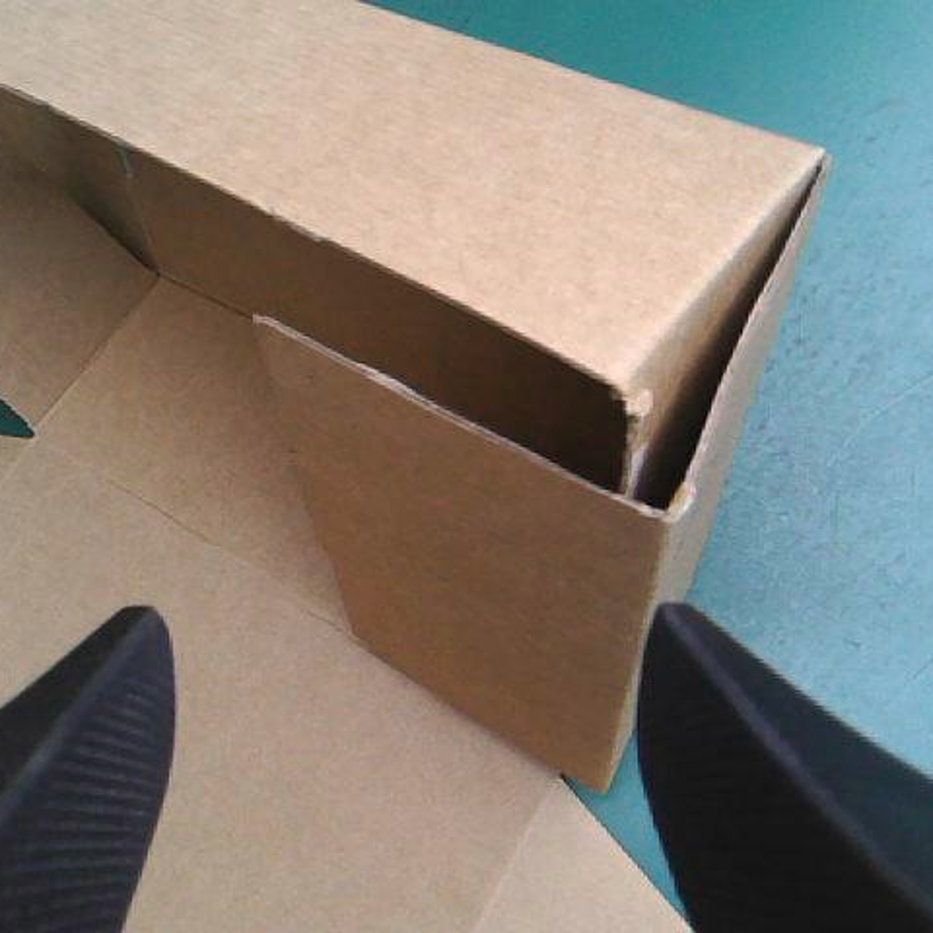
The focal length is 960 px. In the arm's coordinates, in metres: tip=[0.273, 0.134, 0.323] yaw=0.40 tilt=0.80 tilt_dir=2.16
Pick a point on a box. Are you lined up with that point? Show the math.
Box: at (496, 271)
Where the gripper would land if it went straight down: (519, 787)
Offset right in the image ≈ 0.012 m (measured parallel to the ground, though from here the point appears left of the landing spot)
Offset up in the image ≈ 0.081 m
Image right, in the arm's axes = (cos(yaw), sin(yaw)) = (cos(0.40), sin(0.40)) = (0.921, 0.389)
Image up, in the arm's axes = (-sin(yaw), cos(yaw)) = (-0.389, 0.921)
Move = offset right * image right + offset up * image up = 0.012 * (0.921, 0.389) + 0.081 * (-0.389, 0.921) = (-0.020, 0.079) m
New position = tip + move = (0.273, 0.134) + (-0.020, 0.079) = (0.253, 0.213) m
Distance to move = sqrt((-0.020)^2 + 0.079^2) = 0.081 m
Lined up (within 0.02 m)? 0.081 >= 0.02, so no
